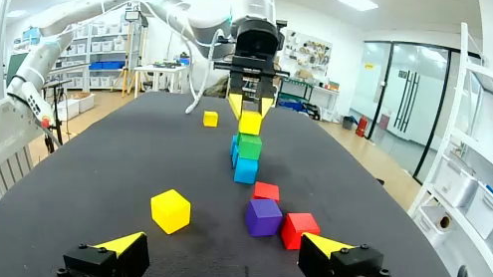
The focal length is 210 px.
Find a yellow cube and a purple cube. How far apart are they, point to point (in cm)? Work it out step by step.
Yellow cube: at (170, 208), depth ≈ 19.7 cm
Purple cube: at (263, 218), depth ≈ 21.0 cm
Gap across the image ≈ 9.3 cm
Depth gap = 21.0 - 19.7 = 1.3 cm
Total distance = √(gap across the image² + depth gap²) = √(9.3² + 1.3²) = 9.4 cm
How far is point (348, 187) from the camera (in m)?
0.355
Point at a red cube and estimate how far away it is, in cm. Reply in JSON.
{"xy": [299, 223], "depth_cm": 20.7}
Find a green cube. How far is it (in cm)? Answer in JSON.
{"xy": [250, 144], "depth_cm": 30.7}
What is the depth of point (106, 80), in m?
3.985
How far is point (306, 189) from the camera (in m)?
0.328
